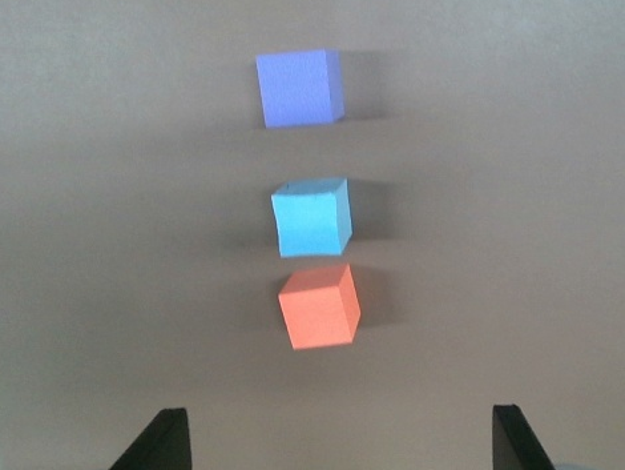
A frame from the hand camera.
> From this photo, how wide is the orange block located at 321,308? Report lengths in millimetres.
75
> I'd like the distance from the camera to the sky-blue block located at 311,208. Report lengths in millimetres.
465
